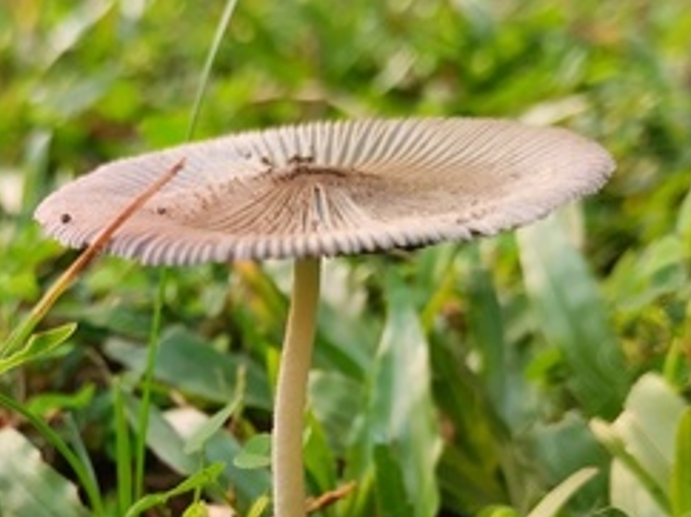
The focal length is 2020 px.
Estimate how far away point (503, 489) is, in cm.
23.6
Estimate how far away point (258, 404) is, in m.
0.25
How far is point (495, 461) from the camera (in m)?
0.24
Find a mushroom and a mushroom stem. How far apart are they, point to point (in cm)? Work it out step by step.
Mushroom: pixel (309, 227), depth ≈ 18.4 cm
Mushroom stem: pixel (292, 472), depth ≈ 19.9 cm
Difference in the image plane ≈ 2.3 cm
Depth difference = 19.9 - 18.4 = 1.5 cm
Distance = √(difference in the image plane² + depth difference²) = √(2.3² + 1.5²) = 2.7 cm
